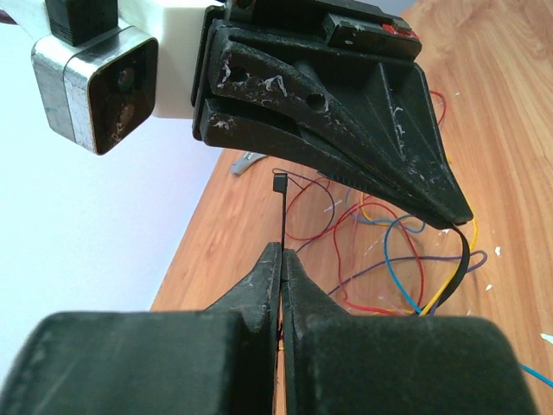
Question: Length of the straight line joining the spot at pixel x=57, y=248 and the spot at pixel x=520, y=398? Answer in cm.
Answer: about 66 cm

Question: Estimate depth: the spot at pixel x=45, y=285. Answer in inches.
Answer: about 21 in

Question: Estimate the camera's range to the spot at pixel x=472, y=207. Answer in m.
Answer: about 0.26 m

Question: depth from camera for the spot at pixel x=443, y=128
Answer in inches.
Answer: about 13 in

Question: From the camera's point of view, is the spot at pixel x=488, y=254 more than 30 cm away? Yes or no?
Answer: no

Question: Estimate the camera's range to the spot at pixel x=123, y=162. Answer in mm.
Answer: about 687 mm

